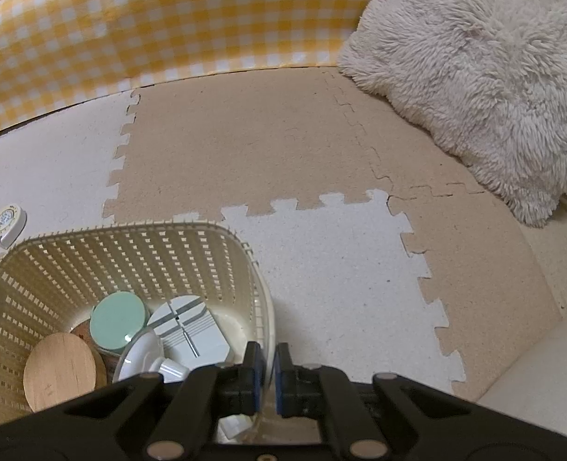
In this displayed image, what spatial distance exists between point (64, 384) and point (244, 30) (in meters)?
0.48

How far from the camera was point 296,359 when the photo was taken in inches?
9.52

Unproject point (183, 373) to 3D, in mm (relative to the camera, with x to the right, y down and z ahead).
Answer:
(-60, 85, 188)

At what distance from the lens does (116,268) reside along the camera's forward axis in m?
0.23

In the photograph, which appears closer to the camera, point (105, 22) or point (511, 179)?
point (511, 179)

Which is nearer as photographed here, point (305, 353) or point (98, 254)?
point (98, 254)

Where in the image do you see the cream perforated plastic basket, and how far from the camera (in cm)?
(114, 263), 22.3 cm

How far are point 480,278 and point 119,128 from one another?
0.46m

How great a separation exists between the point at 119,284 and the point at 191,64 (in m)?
0.38

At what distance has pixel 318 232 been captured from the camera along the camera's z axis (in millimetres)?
310

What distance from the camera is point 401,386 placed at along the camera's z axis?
0.262 feet

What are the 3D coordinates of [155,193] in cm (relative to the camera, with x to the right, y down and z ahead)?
(-13.2, -4.1, 34.2)

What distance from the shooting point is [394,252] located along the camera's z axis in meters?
0.30

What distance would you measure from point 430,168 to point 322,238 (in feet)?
0.53

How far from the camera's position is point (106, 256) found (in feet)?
0.71

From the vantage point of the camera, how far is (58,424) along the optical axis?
0.05 m

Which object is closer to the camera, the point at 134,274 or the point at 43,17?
the point at 134,274

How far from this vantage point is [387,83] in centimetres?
39.9
